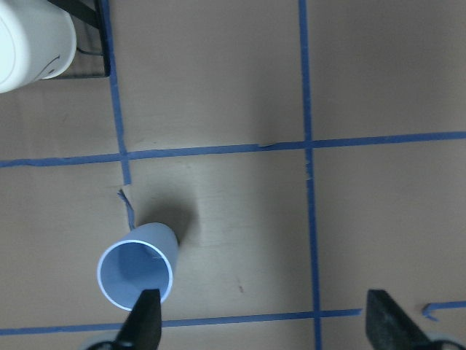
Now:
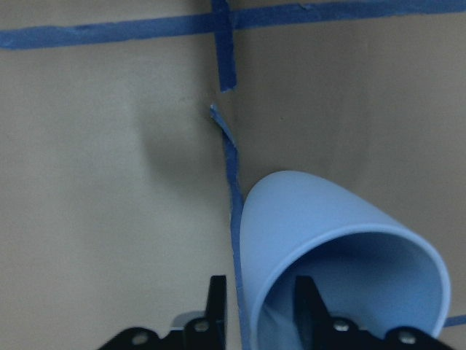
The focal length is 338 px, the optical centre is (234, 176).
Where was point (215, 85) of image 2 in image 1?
[121, 182]
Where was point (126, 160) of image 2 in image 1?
[81, 214]
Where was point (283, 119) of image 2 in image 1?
[153, 198]
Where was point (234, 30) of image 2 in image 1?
[129, 160]
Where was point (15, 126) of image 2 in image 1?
[36, 197]
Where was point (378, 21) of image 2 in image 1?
[194, 156]
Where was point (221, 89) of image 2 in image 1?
[124, 184]
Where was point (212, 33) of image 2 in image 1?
[120, 161]
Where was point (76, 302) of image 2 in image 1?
[55, 283]
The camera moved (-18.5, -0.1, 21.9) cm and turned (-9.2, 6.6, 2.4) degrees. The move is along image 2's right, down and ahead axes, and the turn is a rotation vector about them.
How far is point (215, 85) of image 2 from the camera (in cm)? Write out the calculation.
Same point in image 1: (121, 182)
Lens distortion: small
Corrected for the turn = (121, 182) rotated by (9.2, -6.6, -2.4) degrees = (74, 132)
Parallax in x = 74 − 215 = -141 px
Pixels from centre = 74 − 234 = -160 px
Depth = (focal length × move right − pixels from centre × move ahead) / parallax = (338 × (-18.5) − (-160) × 21.9) / (-141) = (-6253 − (-3504)) / (-141) = -2749 / (-141) = 19.5 cm
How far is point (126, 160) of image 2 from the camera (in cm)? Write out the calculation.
Same point in image 1: (81, 214)
Lens distortion: small
Corrected for the turn = (81, 214) rotated by (9.2, -6.6, -2.4) degrees = (33, 168)
Parallax in x = 33 − 126 = -93 px
Pixels from centre = 33 − 234 = -201 px
Depth = (focal length × move right − pixels from centre × move ahead) / parallax = (338 × (-18.5) − (-201) × 21.9) / (-93) = (-6253 − (-4401.9)) / (-93) = -1851.1 / (-93) = 19.9 cm
